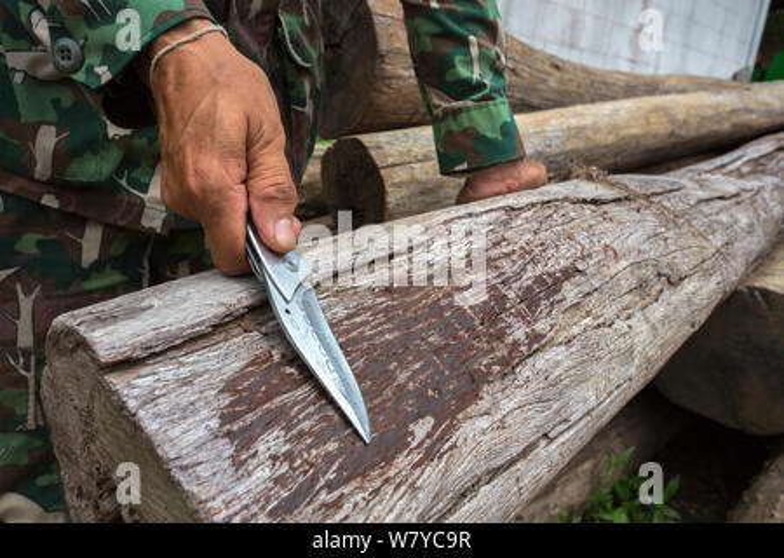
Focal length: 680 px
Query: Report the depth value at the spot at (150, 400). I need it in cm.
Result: About 46 centimetres
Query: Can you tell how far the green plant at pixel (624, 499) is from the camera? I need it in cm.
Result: About 102 centimetres
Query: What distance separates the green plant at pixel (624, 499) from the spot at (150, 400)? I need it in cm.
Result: About 80 centimetres
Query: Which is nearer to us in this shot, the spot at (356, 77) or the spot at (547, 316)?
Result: The spot at (547, 316)
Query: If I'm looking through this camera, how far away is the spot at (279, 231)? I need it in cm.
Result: About 52 centimetres
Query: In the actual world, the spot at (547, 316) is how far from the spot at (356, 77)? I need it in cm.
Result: About 58 centimetres
